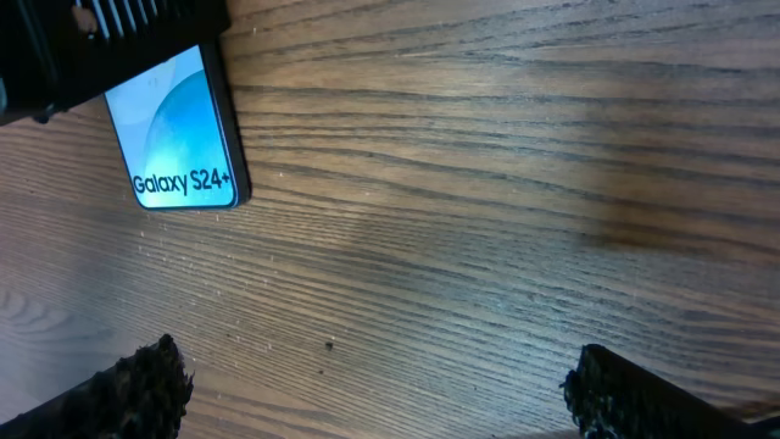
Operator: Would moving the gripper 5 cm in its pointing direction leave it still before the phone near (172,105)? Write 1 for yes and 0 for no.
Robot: 1
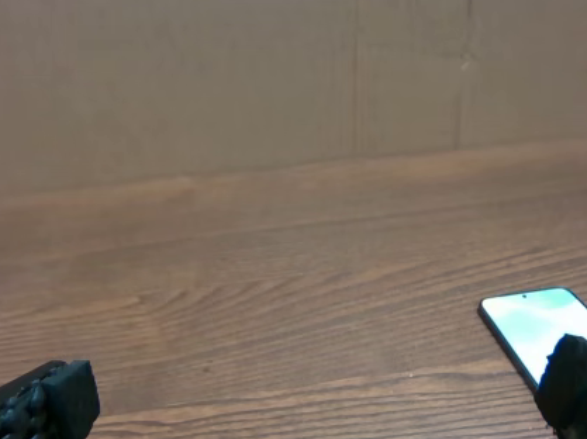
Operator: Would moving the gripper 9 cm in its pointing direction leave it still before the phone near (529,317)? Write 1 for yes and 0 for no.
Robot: 1
